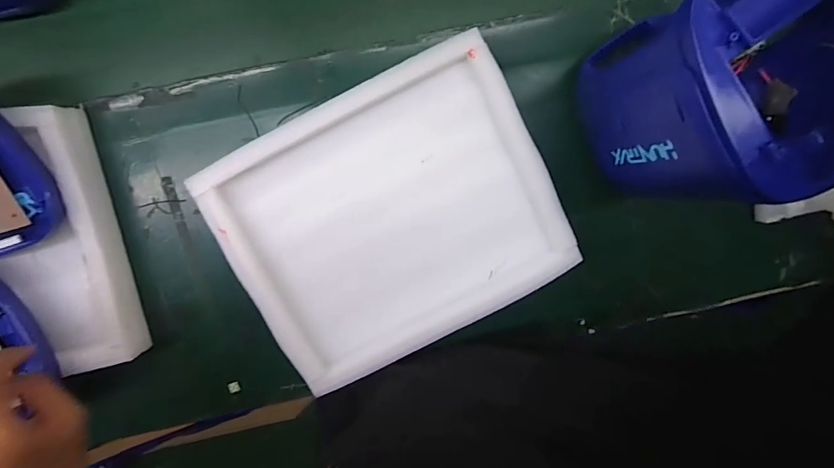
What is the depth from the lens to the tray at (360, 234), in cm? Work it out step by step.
Edge pixels: (245, 289), (532, 139)
True size across the view ≈ 38.1 cm
Size in pixels = sqrt((532 - 245)^2 + (289 - 139)^2) = 324 px
Focal length ≈ 410 px
Distance = focal length * true size / size in pixels = 410 * 38.1 / 324 = 48.2 cm
